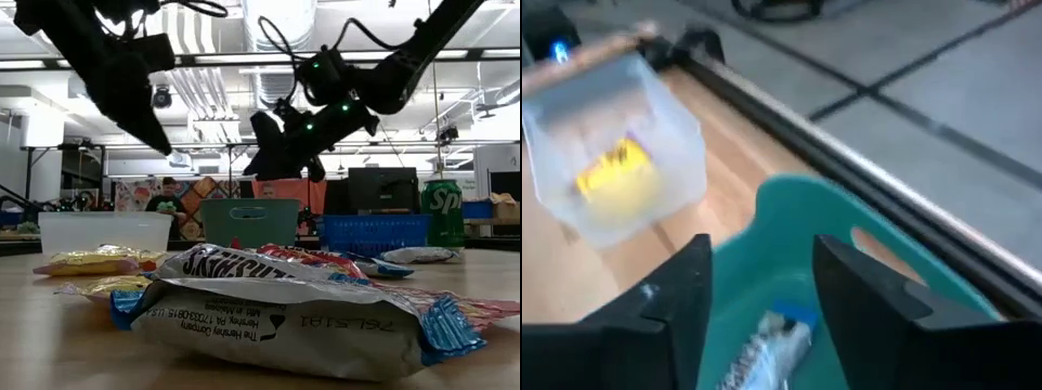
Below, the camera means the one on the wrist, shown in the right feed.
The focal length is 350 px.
tool tip to the light-blue candy near [770, 341], distance please
Report lengths in cm.
Answer:
11.2
